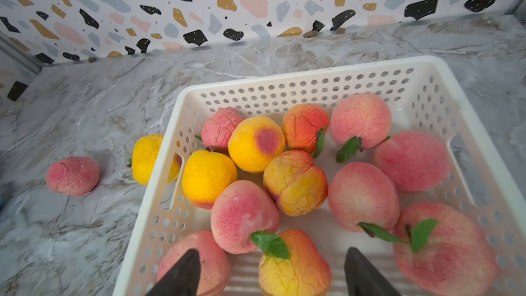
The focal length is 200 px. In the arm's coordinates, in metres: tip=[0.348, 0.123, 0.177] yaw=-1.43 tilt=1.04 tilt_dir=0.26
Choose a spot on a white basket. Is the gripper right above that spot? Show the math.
White basket: at (416, 83)
Spot straight below the gripper: (296, 269)
Offset right in the picture ≈ 0.165 m
Offset up in the picture ≈ 0.196 m
Picture right, in the arm's axes = (cos(yaw), sin(yaw)) = (cos(-1.43), sin(-1.43)) = (0.140, -0.990)
Picture up, in the arm's axes = (-sin(yaw), cos(yaw)) = (0.990, 0.140)
Move = offset right · picture right + offset up · picture up = 0.165 · (0.140, -0.990) + 0.196 · (0.990, 0.140) = (0.217, -0.136) m
New position = tip + move = (0.348, 0.123) + (0.217, -0.136) = (0.565, -0.013) m
Distance to move = √(0.217² + (-0.136)²) = 0.256 m
Lined up (within 0.02 m)? 0.256 ≥ 0.02, so no
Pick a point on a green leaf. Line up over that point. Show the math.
Green leaf: at (268, 241)
Spot straight below the gripper: (296, 269)
Offset right in the picture ≈ -0.026 m
Offset up in the picture ≈ 0.022 m
Picture right, in the arm's axes = (cos(yaw), sin(yaw)) = (cos(-1.43), sin(-1.43)) = (0.140, -0.990)
Picture up, in the arm's axes = (-sin(yaw), cos(yaw)) = (0.990, 0.140)
Move = offset right · picture right + offset up · picture up = -0.026 · (0.140, -0.990) + 0.022 · (0.990, 0.140) = (0.018, 0.029) m
New position = tip + move = (0.348, 0.123) + (0.018, 0.029) = (0.366, 0.152) m
Distance to move = √(0.018² + 0.029²) = 0.034 m
Lined up before the move (within 0.02 m)? 0.034 ≥ 0.02, so no
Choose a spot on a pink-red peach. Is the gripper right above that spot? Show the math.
Pink-red peach: at (453, 269)
Spot straight below the gripper: (296, 269)
Offset right in the picture ≈ 0.124 m
Offset up in the picture ≈ 0.001 m
Picture right, in the arm's axes = (cos(yaw), sin(yaw)) = (cos(-1.43), sin(-1.43)) = (0.140, -0.990)
Picture up, in the arm's axes = (-sin(yaw), cos(yaw)) = (0.990, 0.140)
Move = offset right · picture right + offset up · picture up = 0.124 · (0.140, -0.990) + 0.001 · (0.990, 0.140) = (0.018, -0.123) m
New position = tip + move = (0.348, 0.123) + (0.018, -0.123) = (0.366, 0.000) m
Distance to move = √(0.018² + (-0.123)²) = 0.124 m
Lined up (within 0.02 m)? 0.124 ≥ 0.02, so no
